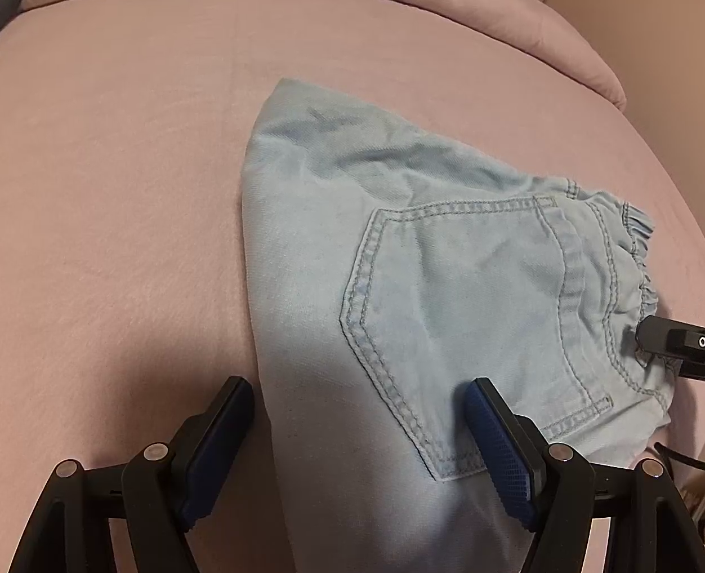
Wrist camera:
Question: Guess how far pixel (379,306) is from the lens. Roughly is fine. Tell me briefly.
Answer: Pixel (379,306) is at a depth of 12 centimeters.

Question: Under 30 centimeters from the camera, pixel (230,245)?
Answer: Yes

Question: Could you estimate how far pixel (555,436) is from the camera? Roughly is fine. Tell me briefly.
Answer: Pixel (555,436) has a depth from the camera of 12 centimeters.

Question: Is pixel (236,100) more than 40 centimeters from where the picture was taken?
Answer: No

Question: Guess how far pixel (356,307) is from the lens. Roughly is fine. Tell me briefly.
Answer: From where the picture was taken, pixel (356,307) is about 11 centimeters away.

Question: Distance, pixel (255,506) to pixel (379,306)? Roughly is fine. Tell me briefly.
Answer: The real-world distance between pixel (255,506) and pixel (379,306) is approximately 8 centimeters.

